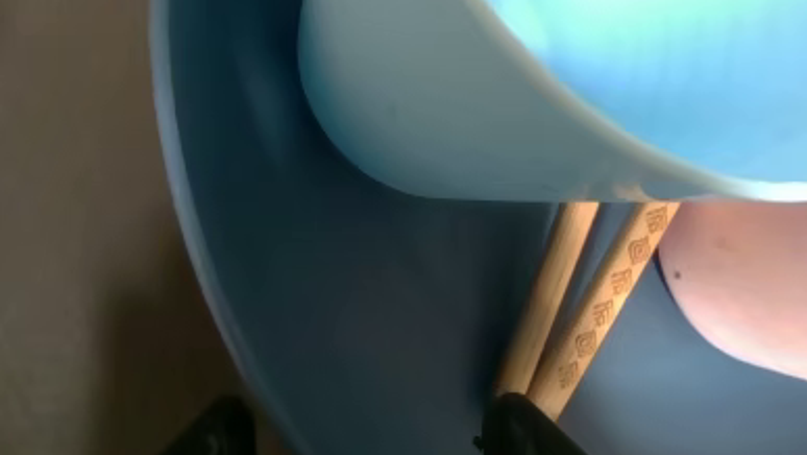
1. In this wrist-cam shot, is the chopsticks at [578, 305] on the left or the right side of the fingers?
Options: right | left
right
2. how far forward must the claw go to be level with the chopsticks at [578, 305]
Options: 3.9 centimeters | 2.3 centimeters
3.9 centimeters
